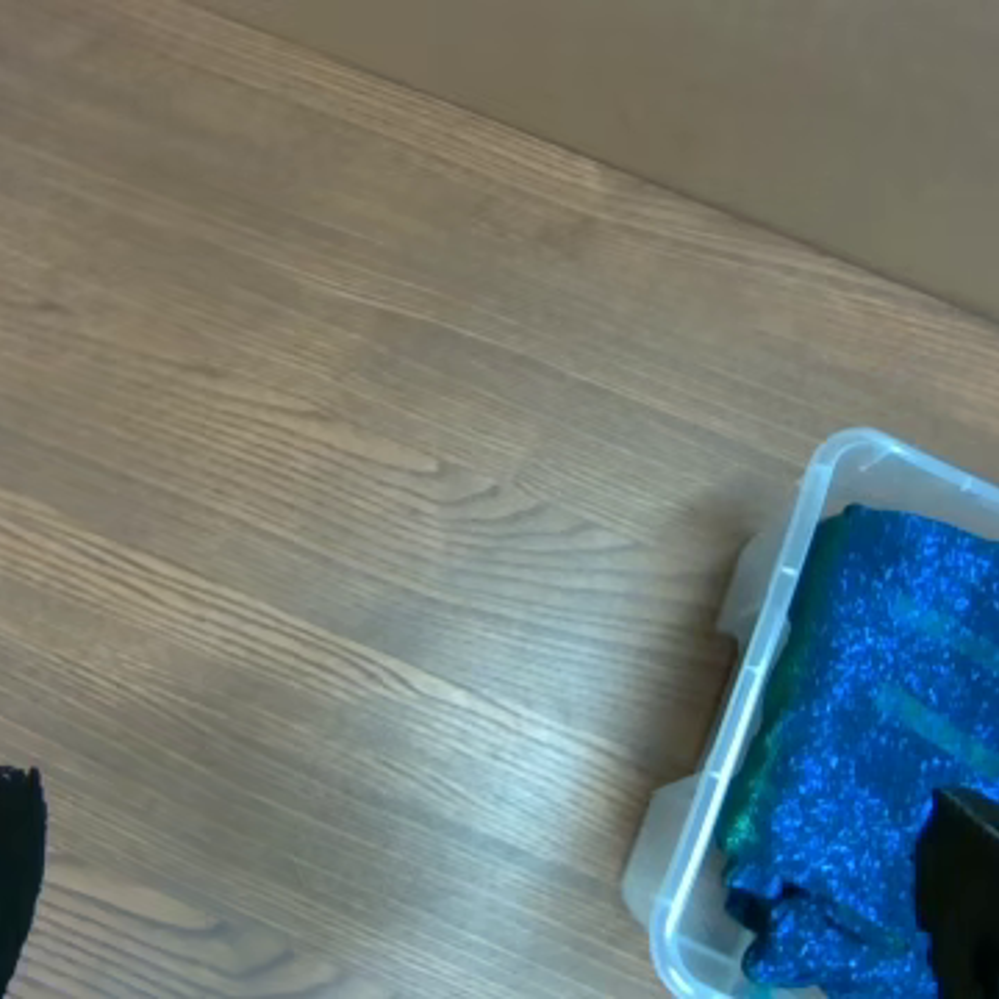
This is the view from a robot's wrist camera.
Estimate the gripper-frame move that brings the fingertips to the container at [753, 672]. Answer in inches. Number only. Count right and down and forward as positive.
(4.9, 6.9, 10.3)
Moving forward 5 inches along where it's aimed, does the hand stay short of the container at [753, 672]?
yes
